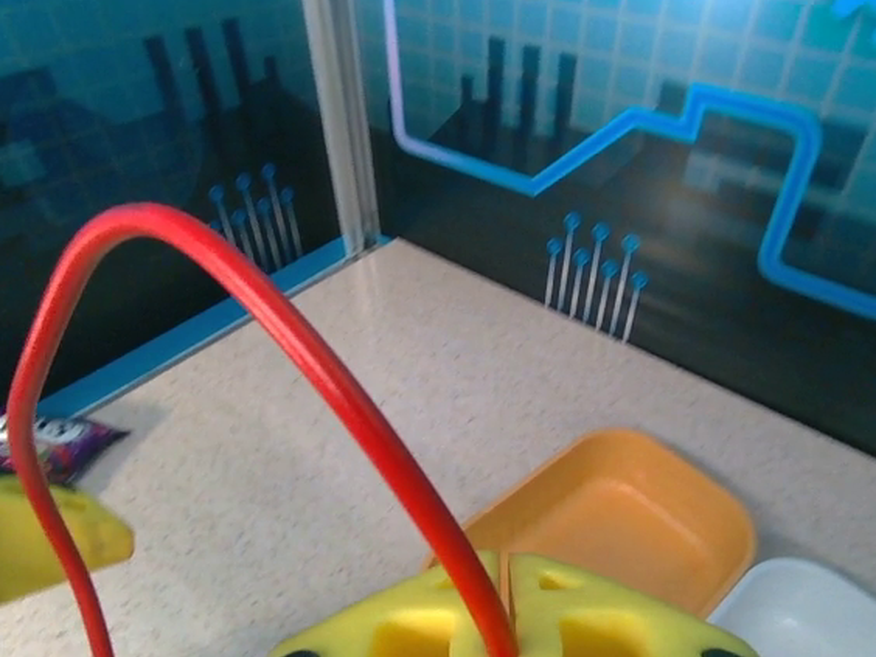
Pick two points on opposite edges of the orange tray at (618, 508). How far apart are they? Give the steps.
Real size: about 17.8 cm
Edge pixels: (525, 480), (756, 551)
Size in pixels = sqrt((756 - 525)^2 + (551 - 480)^2) = 242 px
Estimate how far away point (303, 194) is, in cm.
81.0
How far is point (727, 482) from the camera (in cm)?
57.0
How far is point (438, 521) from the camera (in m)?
0.060
